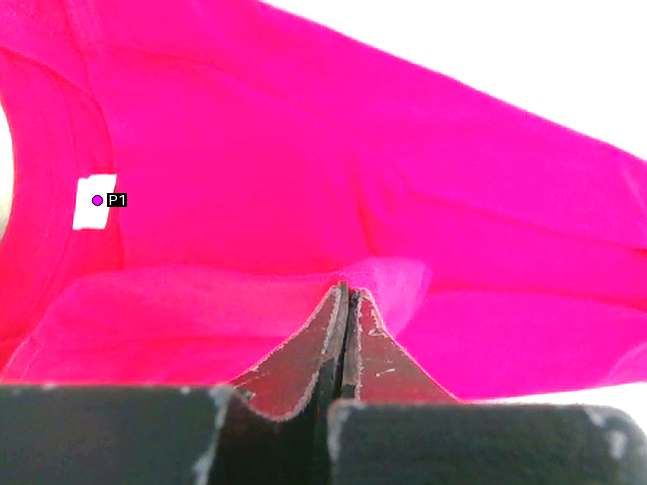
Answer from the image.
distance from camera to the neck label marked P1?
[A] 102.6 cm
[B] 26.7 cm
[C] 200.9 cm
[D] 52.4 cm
B
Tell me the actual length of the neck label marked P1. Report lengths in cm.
2.8 cm.
